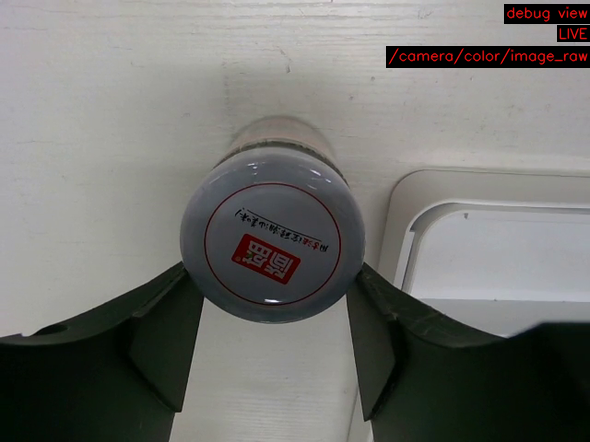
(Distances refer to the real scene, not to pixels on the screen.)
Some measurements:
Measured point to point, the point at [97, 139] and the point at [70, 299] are 12 centimetres apart.
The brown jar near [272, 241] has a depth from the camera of 12 centimetres.
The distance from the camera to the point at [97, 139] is 20 centimetres.
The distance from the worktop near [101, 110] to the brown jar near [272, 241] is 13 centimetres.
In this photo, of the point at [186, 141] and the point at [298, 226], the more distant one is the point at [186, 141].
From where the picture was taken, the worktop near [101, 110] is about 19 centimetres away.
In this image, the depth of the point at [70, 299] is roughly 25 centimetres.
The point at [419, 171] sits 20 centimetres from the camera.
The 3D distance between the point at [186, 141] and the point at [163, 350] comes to 13 centimetres.
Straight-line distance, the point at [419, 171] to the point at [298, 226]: 11 centimetres.
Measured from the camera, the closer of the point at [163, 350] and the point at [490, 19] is the point at [163, 350].
